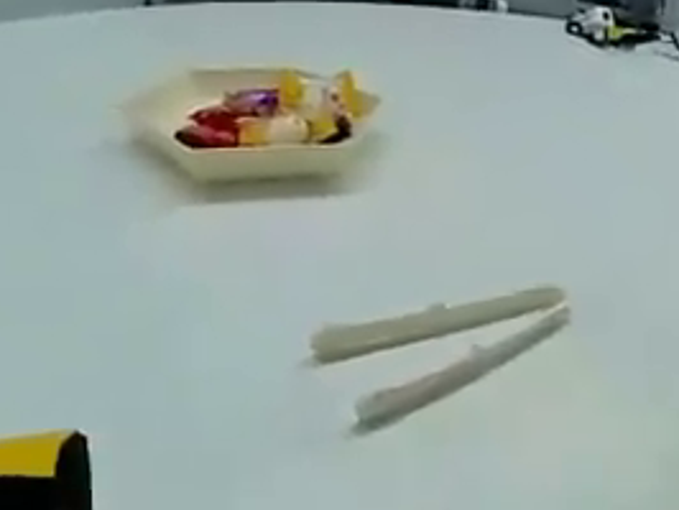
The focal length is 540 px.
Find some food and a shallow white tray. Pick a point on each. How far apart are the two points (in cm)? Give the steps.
Food: pixel (282, 121), depth ≈ 38.1 cm
Shallow white tray: pixel (162, 108), depth ≈ 43.5 cm
Gap in the image plane ≈ 12.7 cm
Depth gap = 43.5 - 38.1 = 5.4 cm
Straight-line distance = √(gap in the image plane² + depth gap²) = √(12.7² + 5.4²) = 13.8 cm
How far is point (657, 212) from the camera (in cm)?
43.2
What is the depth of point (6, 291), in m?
0.23
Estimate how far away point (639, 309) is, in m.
0.31
